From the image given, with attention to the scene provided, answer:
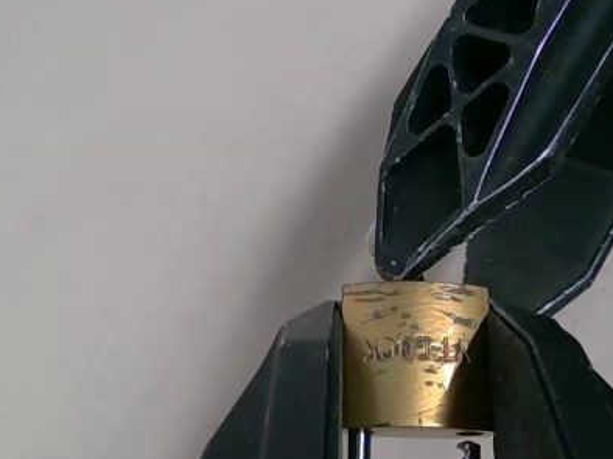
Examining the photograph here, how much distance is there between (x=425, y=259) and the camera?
0.096 meters

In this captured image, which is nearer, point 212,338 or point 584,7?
point 584,7

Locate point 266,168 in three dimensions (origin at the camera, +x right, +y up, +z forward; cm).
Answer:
(-1.7, 2.6, 27.2)

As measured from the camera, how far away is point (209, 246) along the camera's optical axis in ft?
0.817

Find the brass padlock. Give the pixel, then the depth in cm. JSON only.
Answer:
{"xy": [416, 358], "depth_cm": 9.1}

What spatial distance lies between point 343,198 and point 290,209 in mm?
23

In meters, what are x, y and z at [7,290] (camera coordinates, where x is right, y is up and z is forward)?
(-0.111, -0.023, 0.235)

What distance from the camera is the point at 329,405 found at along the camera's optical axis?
0.232ft

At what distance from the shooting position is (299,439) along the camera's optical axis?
2.58 inches

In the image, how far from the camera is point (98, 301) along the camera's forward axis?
234 mm

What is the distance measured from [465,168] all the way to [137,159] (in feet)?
0.680

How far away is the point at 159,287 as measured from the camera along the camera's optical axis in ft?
0.782

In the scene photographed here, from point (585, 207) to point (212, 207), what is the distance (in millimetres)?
172

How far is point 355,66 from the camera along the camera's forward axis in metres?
0.310

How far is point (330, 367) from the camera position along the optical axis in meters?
0.079

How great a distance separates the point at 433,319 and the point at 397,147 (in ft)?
0.091

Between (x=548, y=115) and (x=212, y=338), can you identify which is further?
(x=212, y=338)

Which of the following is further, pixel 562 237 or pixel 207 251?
pixel 207 251

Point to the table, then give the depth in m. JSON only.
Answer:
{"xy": [92, 220], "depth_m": 0.253}
